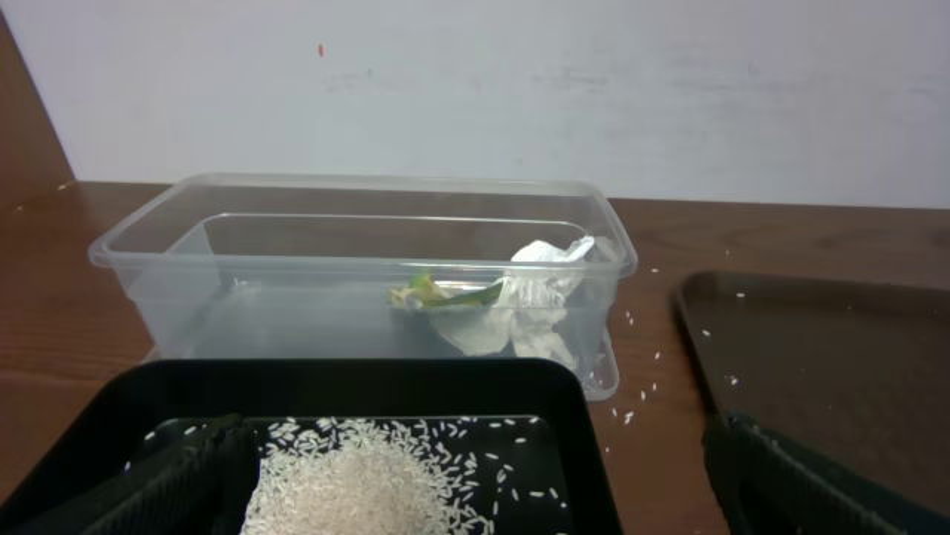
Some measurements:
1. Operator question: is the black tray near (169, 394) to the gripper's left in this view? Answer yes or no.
Yes.
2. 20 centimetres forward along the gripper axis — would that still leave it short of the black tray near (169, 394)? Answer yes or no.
No.
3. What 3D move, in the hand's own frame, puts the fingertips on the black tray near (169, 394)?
18.8 centimetres to the left, 12.5 centimetres down, 15.6 centimetres forward.
